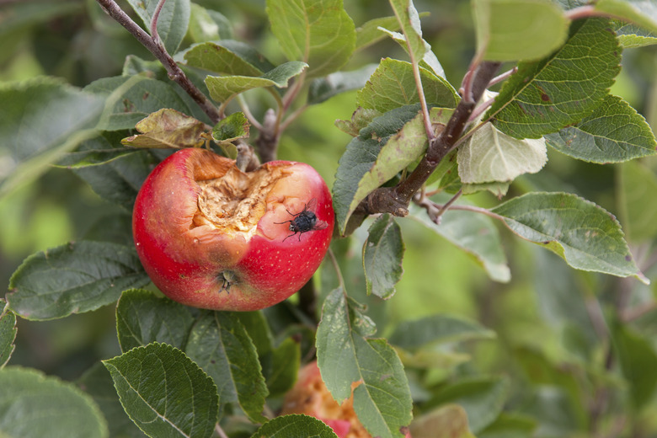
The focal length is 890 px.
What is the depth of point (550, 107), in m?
0.298
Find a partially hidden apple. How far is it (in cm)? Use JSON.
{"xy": [232, 229], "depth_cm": 30.3}
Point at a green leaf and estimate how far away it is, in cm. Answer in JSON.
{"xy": [572, 231], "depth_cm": 32.7}
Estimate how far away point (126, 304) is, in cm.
32.3
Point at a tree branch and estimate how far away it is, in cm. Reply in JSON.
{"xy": [434, 149], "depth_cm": 29.8}
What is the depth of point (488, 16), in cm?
24.7
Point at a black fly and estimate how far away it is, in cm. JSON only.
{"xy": [304, 221], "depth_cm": 30.0}
